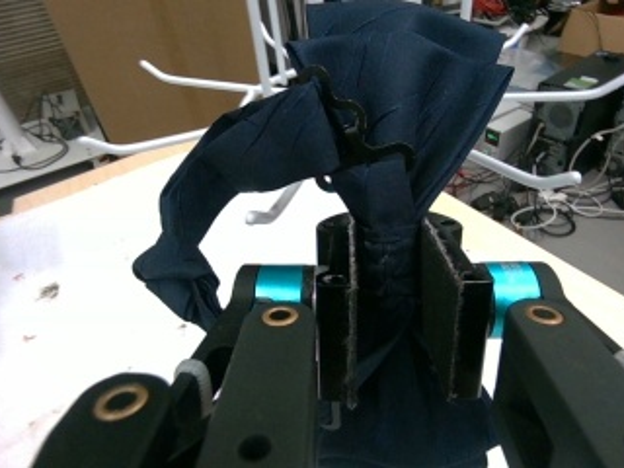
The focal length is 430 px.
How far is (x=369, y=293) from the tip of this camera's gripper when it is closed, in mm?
17

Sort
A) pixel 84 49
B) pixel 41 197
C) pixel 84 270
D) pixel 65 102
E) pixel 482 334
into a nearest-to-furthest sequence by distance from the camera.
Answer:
pixel 482 334 < pixel 84 270 < pixel 41 197 < pixel 84 49 < pixel 65 102

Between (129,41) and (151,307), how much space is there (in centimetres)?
173.3

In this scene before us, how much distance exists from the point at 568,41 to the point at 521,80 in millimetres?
330

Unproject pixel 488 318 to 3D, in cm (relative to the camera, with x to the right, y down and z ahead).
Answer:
(3.2, 1.6, 7.6)

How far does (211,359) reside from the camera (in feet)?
0.234

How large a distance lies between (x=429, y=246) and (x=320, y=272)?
2.6cm

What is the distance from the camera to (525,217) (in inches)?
53.75

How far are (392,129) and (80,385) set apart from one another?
34.0 cm

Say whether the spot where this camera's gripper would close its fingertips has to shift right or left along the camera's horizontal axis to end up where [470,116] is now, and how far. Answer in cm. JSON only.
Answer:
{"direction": "right", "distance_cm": 2.1}

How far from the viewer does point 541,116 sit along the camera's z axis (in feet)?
4.602

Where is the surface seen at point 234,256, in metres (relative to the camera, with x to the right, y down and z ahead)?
(-0.076, 0.022, 0.428)

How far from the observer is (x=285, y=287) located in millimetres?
83

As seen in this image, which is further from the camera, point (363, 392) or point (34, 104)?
point (34, 104)

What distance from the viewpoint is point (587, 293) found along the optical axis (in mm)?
353

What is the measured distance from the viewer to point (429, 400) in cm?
9.0

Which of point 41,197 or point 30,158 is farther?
point 30,158

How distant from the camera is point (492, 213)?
1415 millimetres

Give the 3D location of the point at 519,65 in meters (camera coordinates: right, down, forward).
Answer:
(1.166, -0.948, 2.293)

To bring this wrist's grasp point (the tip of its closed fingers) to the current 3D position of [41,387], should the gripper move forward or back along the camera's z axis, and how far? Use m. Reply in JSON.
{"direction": "forward", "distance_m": 0.230}

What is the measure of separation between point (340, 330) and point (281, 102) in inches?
1.93

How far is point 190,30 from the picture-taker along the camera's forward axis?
6.089 feet

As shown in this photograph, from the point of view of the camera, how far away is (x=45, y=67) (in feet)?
7.490

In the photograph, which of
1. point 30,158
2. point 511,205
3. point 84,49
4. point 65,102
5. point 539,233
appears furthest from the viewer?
point 65,102

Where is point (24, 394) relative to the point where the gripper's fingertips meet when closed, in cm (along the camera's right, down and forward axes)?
(-23.6, 11.7, 22.7)

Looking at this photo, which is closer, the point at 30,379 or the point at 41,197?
the point at 30,379
